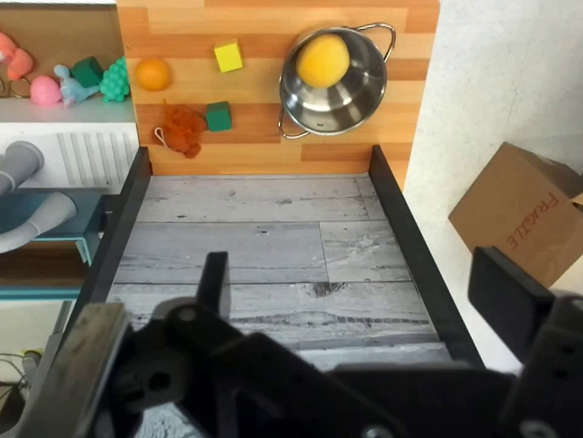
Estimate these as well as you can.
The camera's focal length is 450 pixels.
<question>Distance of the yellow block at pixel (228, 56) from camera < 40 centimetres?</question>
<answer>no</answer>
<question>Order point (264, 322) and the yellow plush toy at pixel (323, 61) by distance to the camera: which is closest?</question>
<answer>Of point (264, 322) and the yellow plush toy at pixel (323, 61), the camera is closer to point (264, 322).</answer>
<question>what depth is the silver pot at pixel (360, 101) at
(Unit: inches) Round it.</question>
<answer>In this image, the depth of the silver pot at pixel (360, 101) is roughly 23 inches.</answer>
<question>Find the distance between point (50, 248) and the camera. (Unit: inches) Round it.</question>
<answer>The estimated depth of point (50, 248) from the camera is 24 inches.</answer>
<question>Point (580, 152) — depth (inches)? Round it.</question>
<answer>In camera coordinates, point (580, 152) has a depth of 49 inches.</answer>
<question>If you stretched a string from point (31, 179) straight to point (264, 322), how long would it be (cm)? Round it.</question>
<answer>As the crow flies, point (31, 179) to point (264, 322) is 45 centimetres.</answer>
